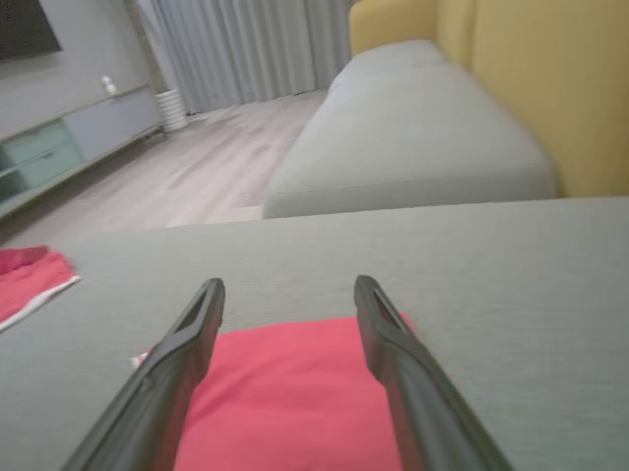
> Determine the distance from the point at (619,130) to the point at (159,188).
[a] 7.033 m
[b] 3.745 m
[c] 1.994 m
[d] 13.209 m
[c]
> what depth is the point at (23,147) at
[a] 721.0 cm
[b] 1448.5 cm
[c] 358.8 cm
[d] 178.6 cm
[d]
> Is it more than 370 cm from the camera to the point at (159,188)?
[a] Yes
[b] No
[b]
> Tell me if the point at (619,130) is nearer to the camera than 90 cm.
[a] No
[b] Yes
[b]
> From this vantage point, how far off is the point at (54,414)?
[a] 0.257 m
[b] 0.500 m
[a]
